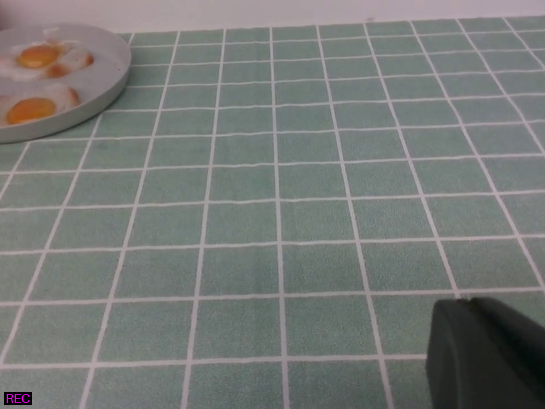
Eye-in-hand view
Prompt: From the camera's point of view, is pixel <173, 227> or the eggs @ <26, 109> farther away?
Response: eggs @ <26, 109>

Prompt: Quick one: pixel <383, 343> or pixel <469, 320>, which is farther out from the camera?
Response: pixel <383, 343>

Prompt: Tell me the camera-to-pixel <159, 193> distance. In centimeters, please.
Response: 35.2

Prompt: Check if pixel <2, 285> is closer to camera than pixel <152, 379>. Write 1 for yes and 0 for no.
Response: 0

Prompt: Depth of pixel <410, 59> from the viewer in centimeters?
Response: 47.9

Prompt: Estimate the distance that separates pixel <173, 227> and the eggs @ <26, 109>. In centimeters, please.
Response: 18.7

